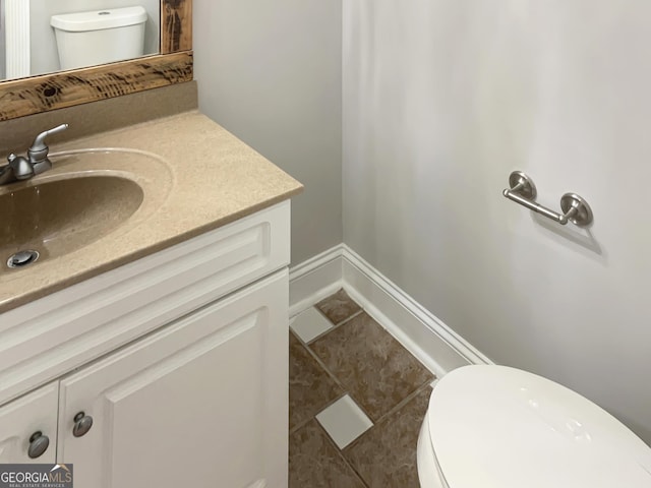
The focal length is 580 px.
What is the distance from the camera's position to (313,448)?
1543mm

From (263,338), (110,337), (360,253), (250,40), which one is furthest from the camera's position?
(360,253)

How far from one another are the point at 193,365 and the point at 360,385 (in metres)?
0.77

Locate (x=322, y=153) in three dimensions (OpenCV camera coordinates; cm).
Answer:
(-1, -28, 175)

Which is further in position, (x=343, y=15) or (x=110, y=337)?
(x=343, y=15)

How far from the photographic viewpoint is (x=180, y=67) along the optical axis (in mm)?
1288

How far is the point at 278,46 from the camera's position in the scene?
4.88ft

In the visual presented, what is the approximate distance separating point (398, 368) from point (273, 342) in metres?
0.71

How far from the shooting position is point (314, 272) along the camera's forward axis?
1.95 metres

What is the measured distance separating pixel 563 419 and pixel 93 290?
2.73ft

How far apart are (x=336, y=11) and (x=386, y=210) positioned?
0.58 metres

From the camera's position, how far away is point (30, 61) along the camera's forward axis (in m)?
1.09

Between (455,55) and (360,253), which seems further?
(360,253)

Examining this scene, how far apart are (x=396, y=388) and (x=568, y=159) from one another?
0.86 meters

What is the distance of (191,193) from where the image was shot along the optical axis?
1.00 meters

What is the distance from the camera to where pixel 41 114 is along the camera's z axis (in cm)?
113

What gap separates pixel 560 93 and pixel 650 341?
51 centimetres

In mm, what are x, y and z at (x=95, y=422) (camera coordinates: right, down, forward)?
(-377, 292, 942)

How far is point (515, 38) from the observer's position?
1.16 metres

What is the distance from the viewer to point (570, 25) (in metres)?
1.06

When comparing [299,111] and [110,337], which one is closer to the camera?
[110,337]

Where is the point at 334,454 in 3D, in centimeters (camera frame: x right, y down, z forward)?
(2, 56, 153)

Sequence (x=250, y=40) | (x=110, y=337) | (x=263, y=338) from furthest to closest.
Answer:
(x=250, y=40) > (x=263, y=338) > (x=110, y=337)
